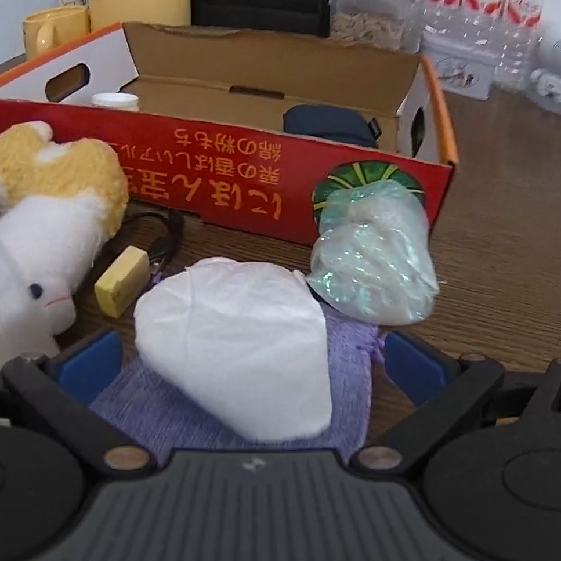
Left/right direction to push the red cardboard box at pixel (204, 147) to the white plastic bag at pixel (372, 262): right.
The vertical direction in the picture that takes the red cardboard box at pixel (204, 147) to the white plastic bag at pixel (372, 262) is down.
